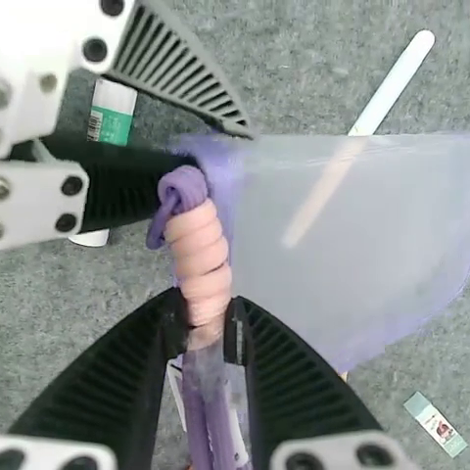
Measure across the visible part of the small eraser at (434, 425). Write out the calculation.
Actual size ≈ 1.8 cm
Opposite edges: (427, 433), (444, 416)
Size in the image = √((444 - 427)² + (433 - 416)²) = 24 px
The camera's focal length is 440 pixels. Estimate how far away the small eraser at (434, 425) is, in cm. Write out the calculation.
Depth = focal length · actual size / size in the image = 440 · 1.8 / 24 = 33.0 cm
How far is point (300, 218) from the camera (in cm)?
24.5
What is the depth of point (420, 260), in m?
0.278
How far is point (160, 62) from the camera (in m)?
0.116
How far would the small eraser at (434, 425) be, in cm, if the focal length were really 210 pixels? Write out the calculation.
Depth = focal length · actual size / size in the image = 210 · 1.8 / 24 = 15.8 cm
